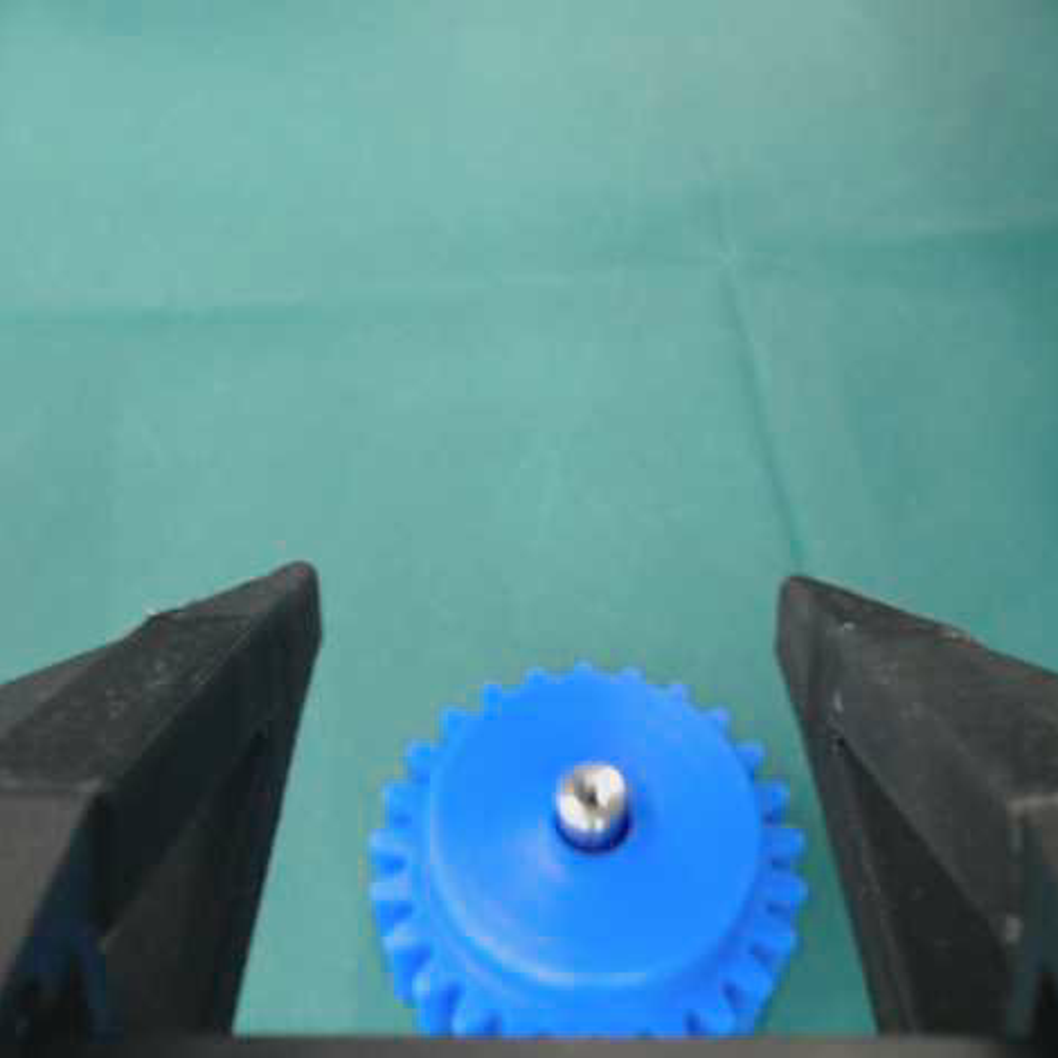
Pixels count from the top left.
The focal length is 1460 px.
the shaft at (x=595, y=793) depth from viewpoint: 25 cm
